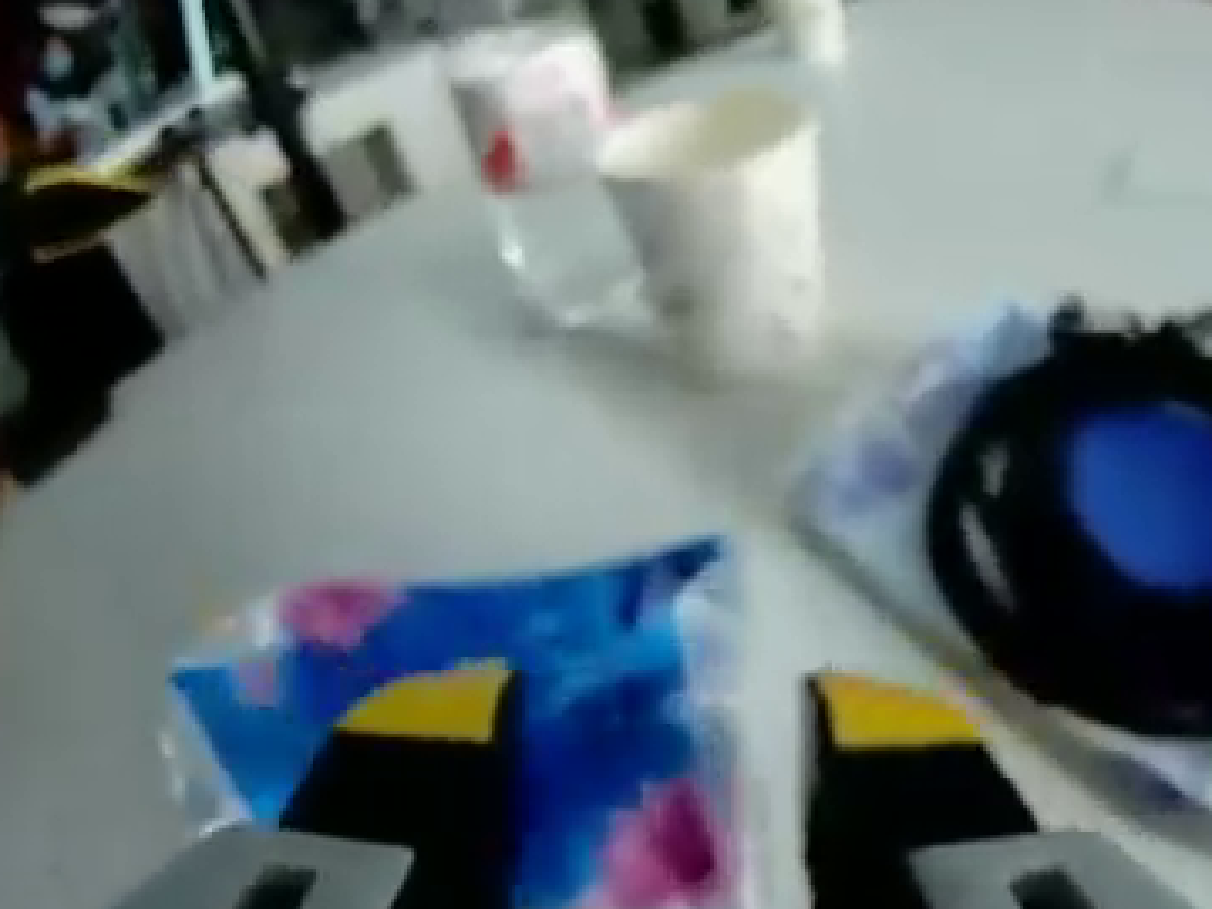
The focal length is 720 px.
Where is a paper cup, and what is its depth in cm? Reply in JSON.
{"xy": [708, 180], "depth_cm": 17.9}
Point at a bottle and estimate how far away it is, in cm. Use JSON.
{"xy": [523, 52], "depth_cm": 23.0}
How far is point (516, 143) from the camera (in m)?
0.244
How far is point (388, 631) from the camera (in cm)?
17.5
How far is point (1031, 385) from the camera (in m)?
0.166
